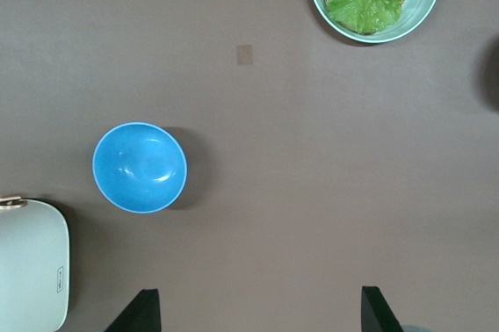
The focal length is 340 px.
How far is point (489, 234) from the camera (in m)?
0.59
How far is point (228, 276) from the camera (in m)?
0.58
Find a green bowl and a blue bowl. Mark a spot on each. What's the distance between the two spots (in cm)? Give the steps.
Green bowl: pixel (420, 1), depth ≈ 50.7 cm
Blue bowl: pixel (139, 163), depth ≈ 53.5 cm
Difference across the image ≈ 49.7 cm
Depth difference = 53.5 - 50.7 = 2.8 cm
Total distance = √(difference across the image² + depth difference²) = √(49.7² + 2.8²) = 49.8 cm
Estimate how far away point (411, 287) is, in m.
0.60
